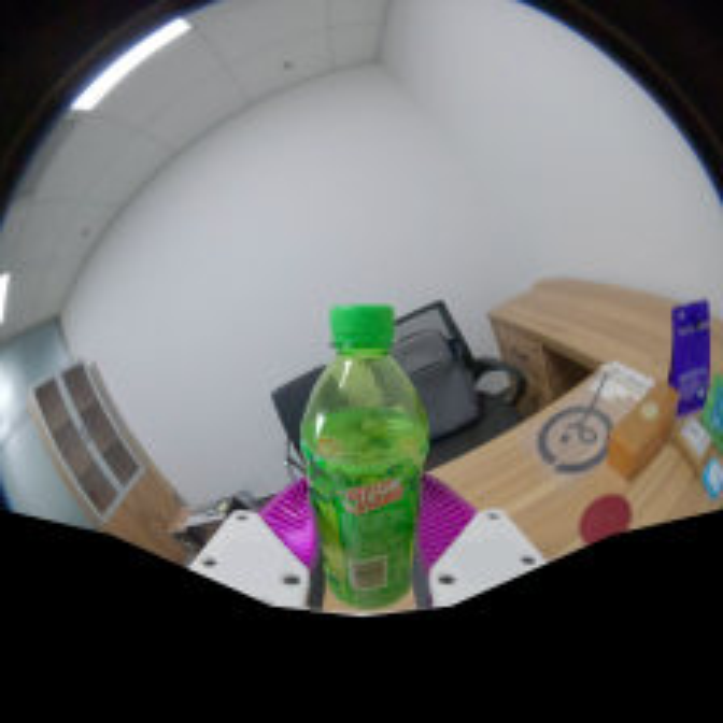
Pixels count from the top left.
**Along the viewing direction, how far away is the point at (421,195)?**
Looking through the camera, the point at (421,195) is about 135 cm away.

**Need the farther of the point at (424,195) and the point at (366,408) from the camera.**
Between the point at (424,195) and the point at (366,408), the greater distance from the camera belongs to the point at (424,195).

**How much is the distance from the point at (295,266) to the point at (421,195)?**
As the crow flies, the point at (295,266) to the point at (421,195) is 80 cm.

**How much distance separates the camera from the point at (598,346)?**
Measured from the camera, the point at (598,346) is 52 cm away.

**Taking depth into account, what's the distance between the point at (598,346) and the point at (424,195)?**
A string stretched from the point at (598,346) to the point at (424,195) would measure 123 cm.

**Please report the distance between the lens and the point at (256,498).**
In camera coordinates, the point at (256,498) has a depth of 185 cm.

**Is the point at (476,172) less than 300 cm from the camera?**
yes

